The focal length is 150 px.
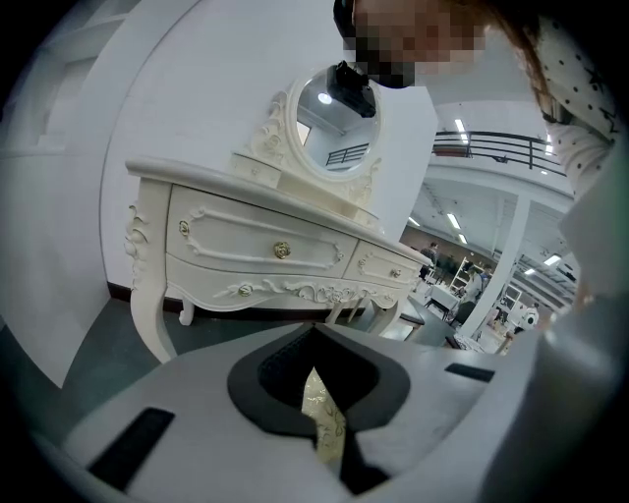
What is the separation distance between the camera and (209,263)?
214 millimetres

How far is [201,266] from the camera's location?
0.212 meters

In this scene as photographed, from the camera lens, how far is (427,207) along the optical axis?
4157mm

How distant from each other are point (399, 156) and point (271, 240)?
1.015m

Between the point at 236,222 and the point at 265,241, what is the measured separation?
0.191ft

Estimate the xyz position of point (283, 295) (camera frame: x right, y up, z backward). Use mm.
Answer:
(-67, -101, -321)

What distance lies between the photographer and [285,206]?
23.2 cm

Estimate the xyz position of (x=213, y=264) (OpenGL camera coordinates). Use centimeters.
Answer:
(-16.4, -2.4, -21.8)

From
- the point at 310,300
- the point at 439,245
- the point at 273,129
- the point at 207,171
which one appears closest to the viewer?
the point at 207,171

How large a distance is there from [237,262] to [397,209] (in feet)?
3.542

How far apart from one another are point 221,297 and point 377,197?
0.903 meters

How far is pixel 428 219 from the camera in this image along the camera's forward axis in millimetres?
4686

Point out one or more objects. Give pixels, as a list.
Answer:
- seat [324, 421]

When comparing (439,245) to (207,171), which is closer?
(207,171)

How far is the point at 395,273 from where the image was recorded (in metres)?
0.464

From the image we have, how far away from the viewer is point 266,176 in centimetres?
44.7

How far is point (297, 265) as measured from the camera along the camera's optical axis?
0.311 metres

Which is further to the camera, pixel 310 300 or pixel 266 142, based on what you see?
pixel 266 142
